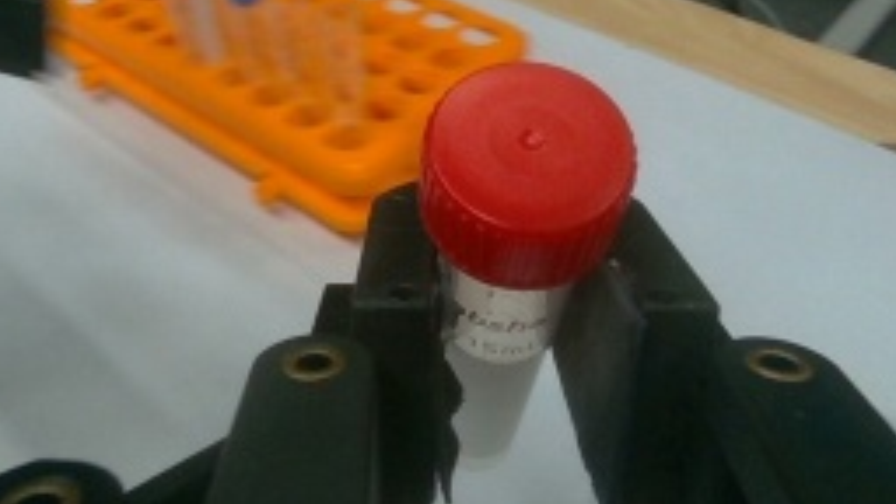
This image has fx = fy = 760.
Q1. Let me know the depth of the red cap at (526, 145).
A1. 3.1 in

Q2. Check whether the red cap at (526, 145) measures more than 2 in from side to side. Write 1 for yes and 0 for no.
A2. 0

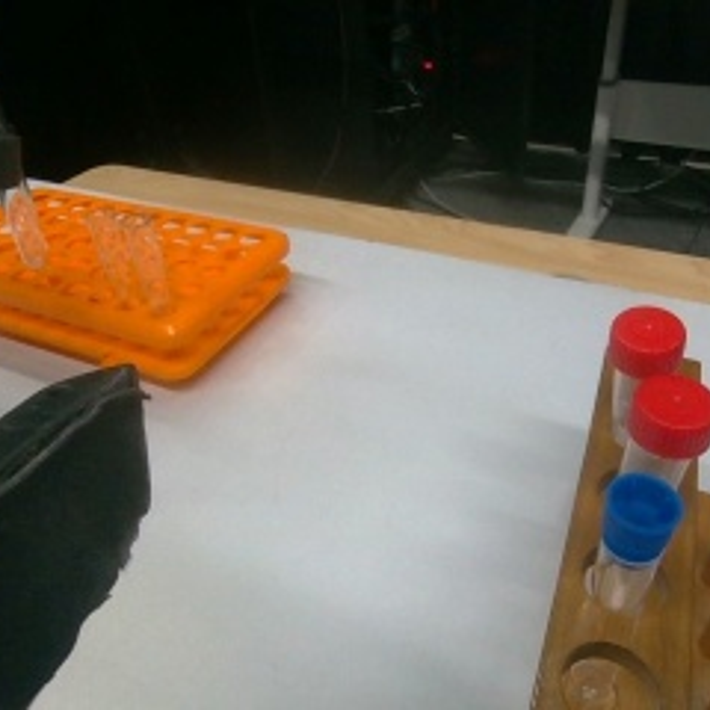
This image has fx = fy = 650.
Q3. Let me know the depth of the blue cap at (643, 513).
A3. 5.7 in

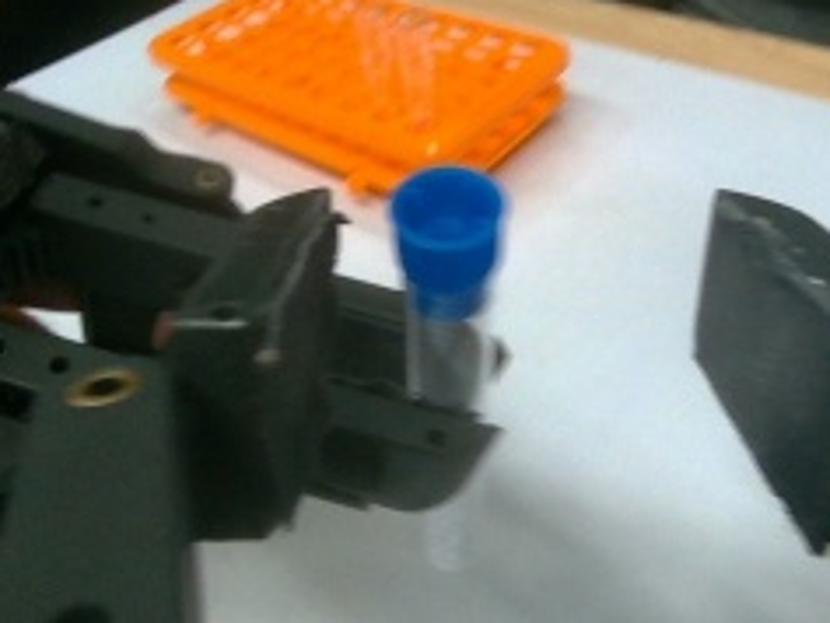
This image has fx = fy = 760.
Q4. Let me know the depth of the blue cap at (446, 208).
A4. 4.2 in

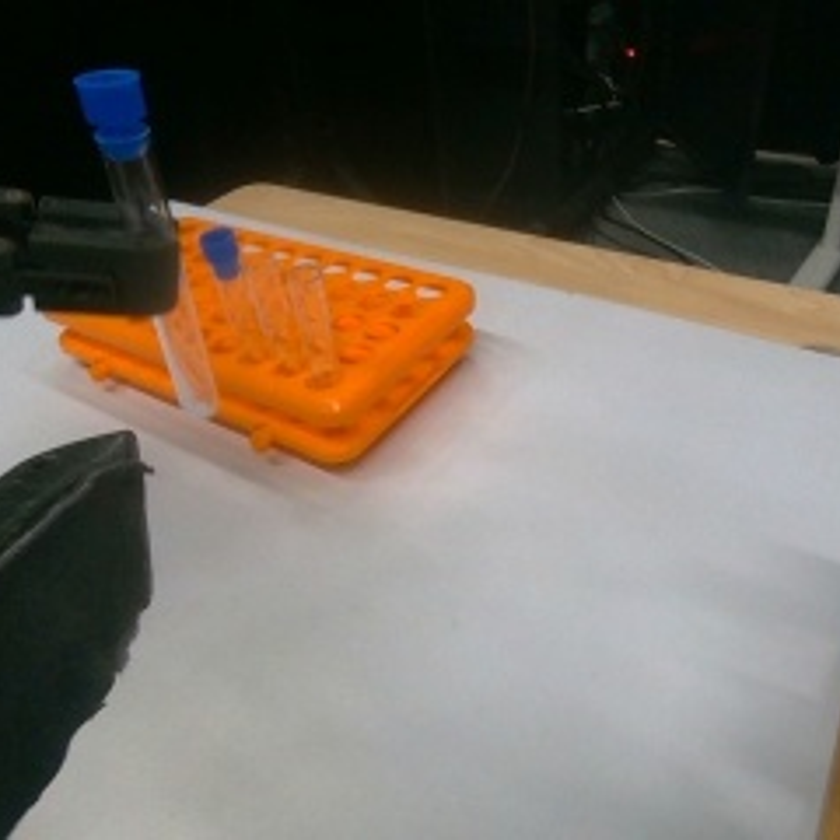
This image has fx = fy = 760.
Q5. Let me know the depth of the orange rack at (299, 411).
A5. 13.9 in

